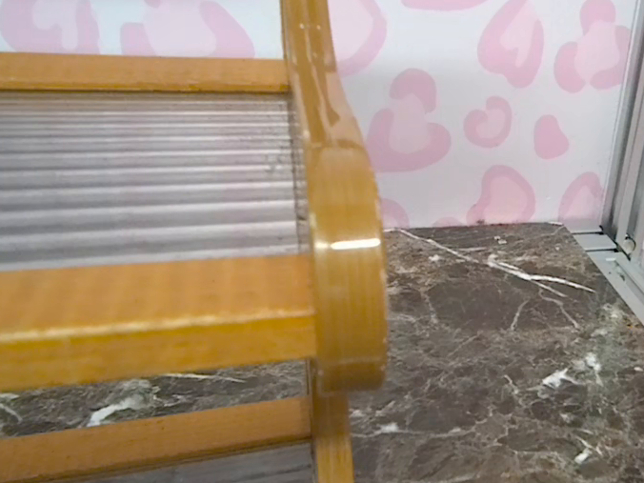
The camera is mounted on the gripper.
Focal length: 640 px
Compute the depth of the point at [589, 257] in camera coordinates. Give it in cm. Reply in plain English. From the viewpoint of this photo, the point at [589, 257] is 44.7 cm away.
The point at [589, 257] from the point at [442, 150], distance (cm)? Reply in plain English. The distance from the point at [589, 257] to the point at [442, 150] is 14.5 cm.
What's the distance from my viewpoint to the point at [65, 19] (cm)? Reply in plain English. The point at [65, 19] sits 47.4 cm from the camera.
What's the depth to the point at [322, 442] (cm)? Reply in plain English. The point at [322, 442] is at a depth of 20.9 cm.
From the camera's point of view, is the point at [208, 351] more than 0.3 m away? No
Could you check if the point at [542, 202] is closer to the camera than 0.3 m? No
